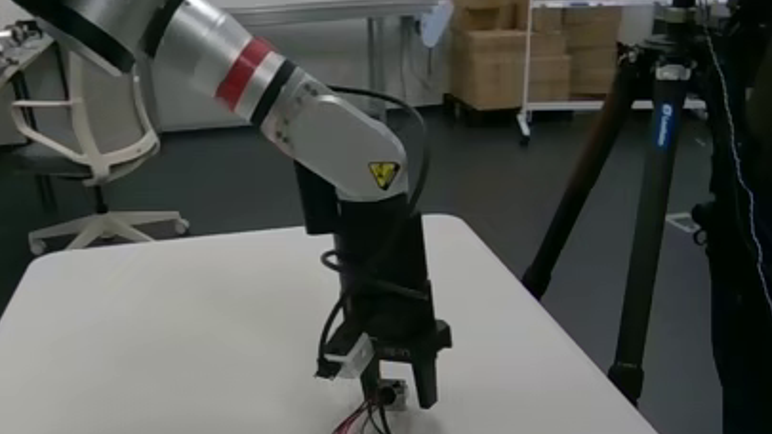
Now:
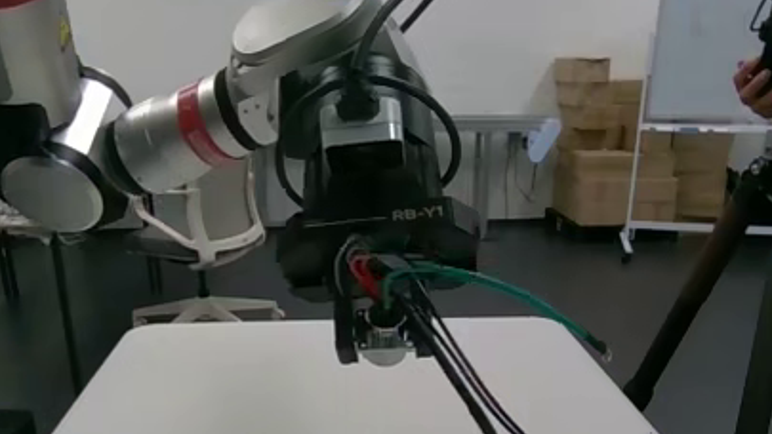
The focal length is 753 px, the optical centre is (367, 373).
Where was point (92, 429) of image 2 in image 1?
[13, 365]
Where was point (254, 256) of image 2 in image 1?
[150, 166]
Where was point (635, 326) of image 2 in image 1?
[536, 209]
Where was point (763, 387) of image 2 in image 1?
[645, 267]
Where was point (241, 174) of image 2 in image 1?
[125, 79]
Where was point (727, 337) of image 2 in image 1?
[623, 214]
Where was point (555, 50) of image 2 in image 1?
out of view
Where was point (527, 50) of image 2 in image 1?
out of view
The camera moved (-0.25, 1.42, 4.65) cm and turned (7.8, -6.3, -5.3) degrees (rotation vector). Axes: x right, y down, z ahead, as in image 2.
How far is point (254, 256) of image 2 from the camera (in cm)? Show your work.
Same point in image 1: (150, 166)
Lens distortion: small
Corrected for the turn = (150, 166) rotated by (-7.8, 6.3, 5.3) degrees = (256, 262)
Shift in y = 262 − 256 = 6 px, too small to triangulate
Estimated depth ≈ 466.1 cm
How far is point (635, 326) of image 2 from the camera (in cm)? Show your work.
Same point in image 1: (536, 209)
Lens distortion: small
Corrected for the turn = (536, 209) rotated by (-7.8, 6.3, 5.3) degrees = (631, 331)
Shift in y = 331 − 326 = 5 px, too small to triangulate
Estimated depth ≈ 345.9 cm
